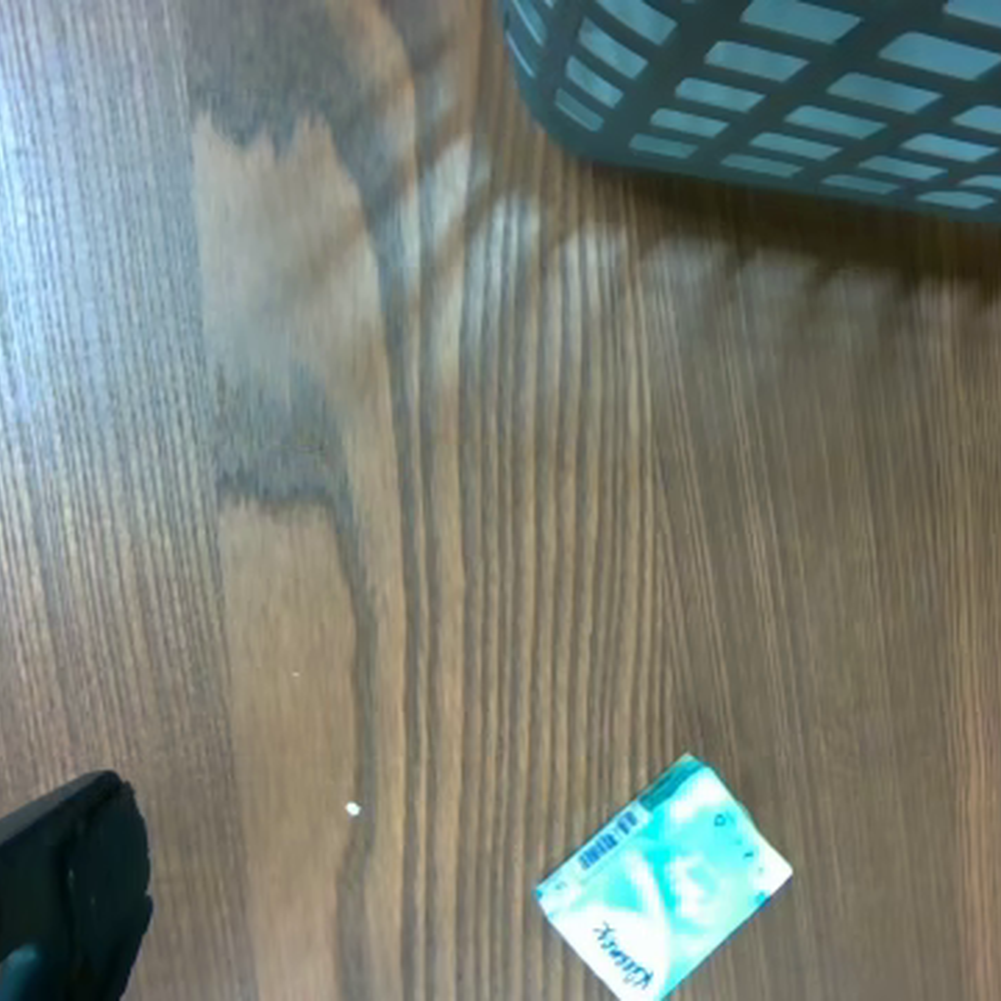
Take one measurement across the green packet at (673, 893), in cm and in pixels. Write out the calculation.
Real size ≈ 5.7 cm
Endpoints: (610, 823), (720, 946)
Apparent size = √((720 − 610)² + (946 − 823)²) = 165 px
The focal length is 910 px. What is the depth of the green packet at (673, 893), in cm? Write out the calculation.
Depth = focal length × real size / apparent size = 910 × 5.7 / 165 = 31.4 cm
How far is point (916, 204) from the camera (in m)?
0.314
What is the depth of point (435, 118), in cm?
31.5
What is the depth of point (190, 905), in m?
0.292
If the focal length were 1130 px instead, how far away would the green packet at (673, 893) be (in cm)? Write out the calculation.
Depth = focal length × real size / apparent size = 1130 × 5.7 / 165 = 39.0 cm
